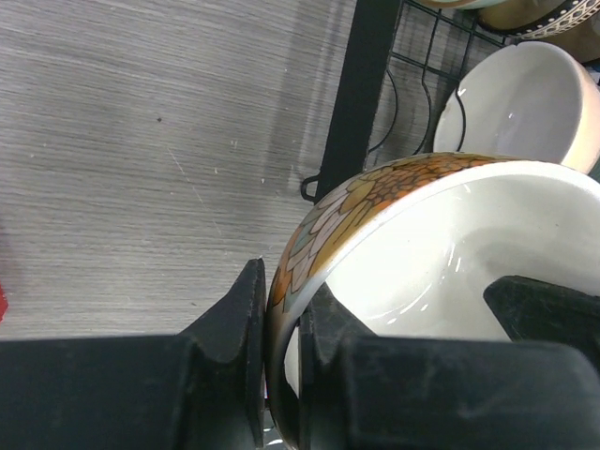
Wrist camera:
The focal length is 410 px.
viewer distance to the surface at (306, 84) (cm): 29.0
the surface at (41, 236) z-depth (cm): 23.6
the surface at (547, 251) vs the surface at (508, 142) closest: surface at (547, 251)
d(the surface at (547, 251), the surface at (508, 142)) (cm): 18.3
